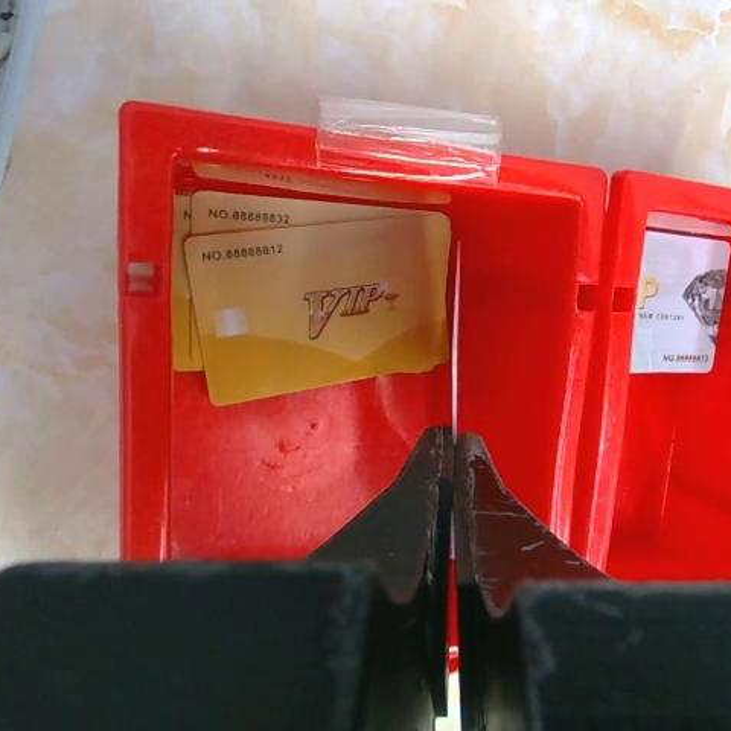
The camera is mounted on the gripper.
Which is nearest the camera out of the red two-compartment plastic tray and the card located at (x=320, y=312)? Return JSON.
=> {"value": "card"}
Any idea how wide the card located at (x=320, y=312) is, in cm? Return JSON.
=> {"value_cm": 5}
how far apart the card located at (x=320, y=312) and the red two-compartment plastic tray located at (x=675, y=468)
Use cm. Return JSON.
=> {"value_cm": 18}
